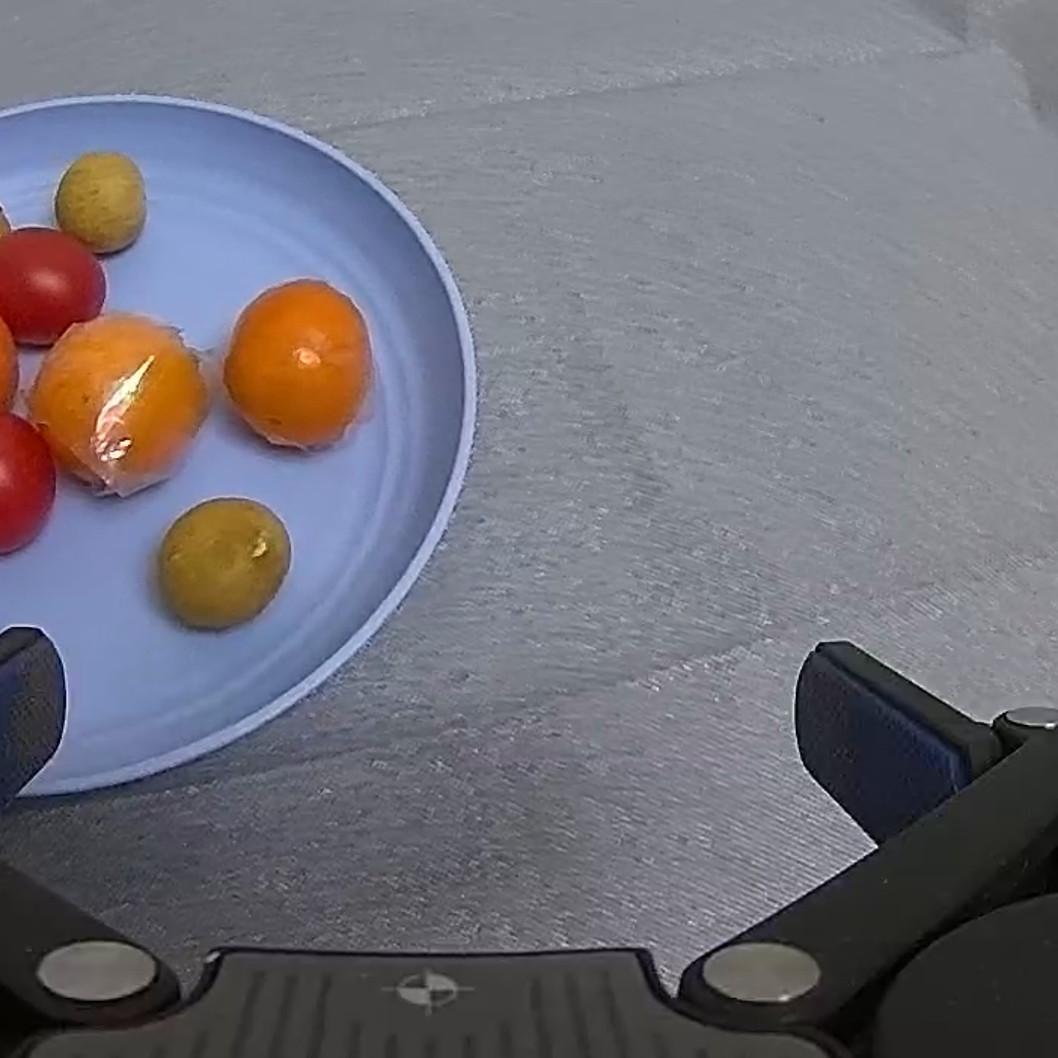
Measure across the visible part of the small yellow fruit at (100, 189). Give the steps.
True span ≈ 2.7 cm
Edge pixels: (100, 152), (100, 252)
Apparent span = 252 - 152 = 100 px
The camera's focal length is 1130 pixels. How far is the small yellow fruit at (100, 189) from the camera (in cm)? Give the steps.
Distance = focal length * true span / apparent span = 1130 * 2.7 / 100 = 30.5 cm
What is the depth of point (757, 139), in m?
0.350
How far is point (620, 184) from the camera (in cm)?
33.5
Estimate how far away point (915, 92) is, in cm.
36.9
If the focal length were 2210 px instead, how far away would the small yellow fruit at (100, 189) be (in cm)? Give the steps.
Distance = focal length * true span / apparent span = 2210 * 2.7 / 100 = 59.7 cm
